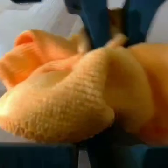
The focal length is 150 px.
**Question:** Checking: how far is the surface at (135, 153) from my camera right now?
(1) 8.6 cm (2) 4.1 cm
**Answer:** 2

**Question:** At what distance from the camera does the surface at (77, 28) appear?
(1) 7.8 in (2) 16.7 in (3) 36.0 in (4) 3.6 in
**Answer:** 1

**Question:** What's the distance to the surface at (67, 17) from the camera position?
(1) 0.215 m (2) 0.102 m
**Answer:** 1

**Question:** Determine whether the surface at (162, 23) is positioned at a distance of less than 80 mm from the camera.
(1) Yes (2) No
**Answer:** 2

